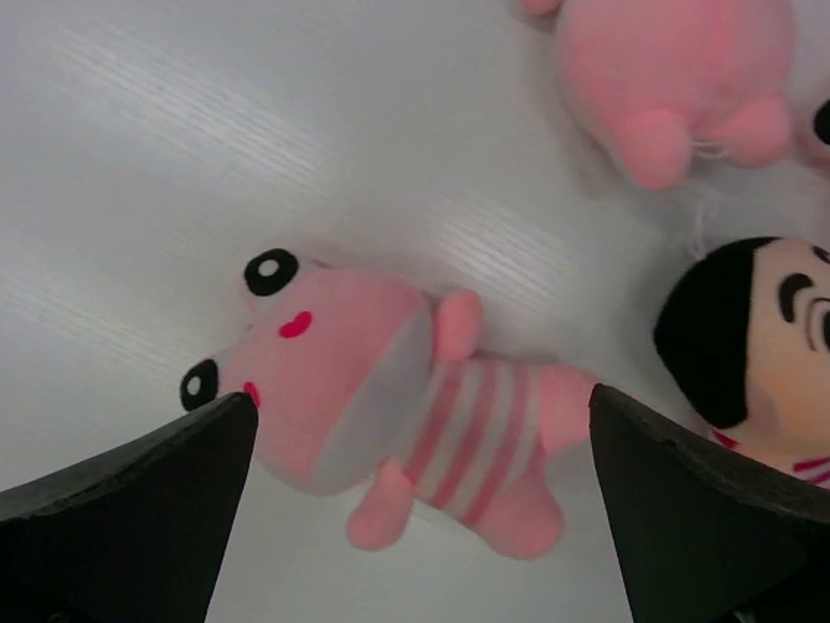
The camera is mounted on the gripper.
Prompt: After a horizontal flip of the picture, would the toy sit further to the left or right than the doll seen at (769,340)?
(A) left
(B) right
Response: (B) right

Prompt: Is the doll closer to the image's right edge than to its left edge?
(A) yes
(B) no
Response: (A) yes

